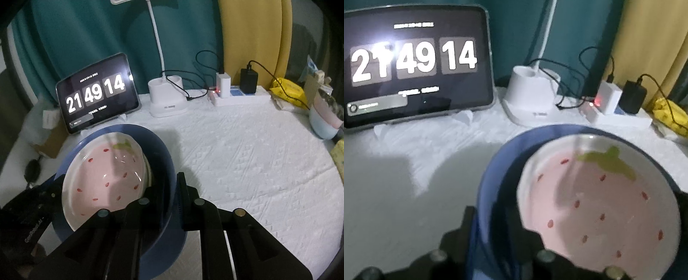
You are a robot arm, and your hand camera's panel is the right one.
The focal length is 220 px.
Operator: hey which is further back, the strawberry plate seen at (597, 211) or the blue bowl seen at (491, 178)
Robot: the strawberry plate
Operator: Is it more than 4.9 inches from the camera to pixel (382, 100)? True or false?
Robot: true
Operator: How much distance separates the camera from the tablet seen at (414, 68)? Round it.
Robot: 11 inches
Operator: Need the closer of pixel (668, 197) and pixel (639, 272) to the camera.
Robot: pixel (639, 272)
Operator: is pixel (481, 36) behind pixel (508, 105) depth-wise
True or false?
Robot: false
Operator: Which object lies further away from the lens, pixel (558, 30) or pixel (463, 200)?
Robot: pixel (558, 30)
